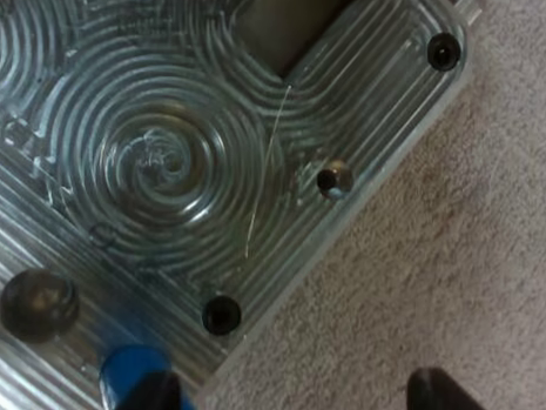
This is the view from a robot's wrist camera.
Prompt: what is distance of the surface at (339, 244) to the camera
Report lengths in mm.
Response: 259 millimetres.

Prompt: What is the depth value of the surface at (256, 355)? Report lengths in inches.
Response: 9.9 inches.

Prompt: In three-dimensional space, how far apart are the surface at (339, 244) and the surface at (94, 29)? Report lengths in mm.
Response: 124 millimetres.

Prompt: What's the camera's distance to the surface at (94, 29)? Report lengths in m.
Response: 0.172 metres.

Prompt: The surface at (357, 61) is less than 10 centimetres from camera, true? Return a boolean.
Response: False

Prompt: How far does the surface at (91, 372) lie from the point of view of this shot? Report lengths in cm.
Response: 17.7 centimetres.

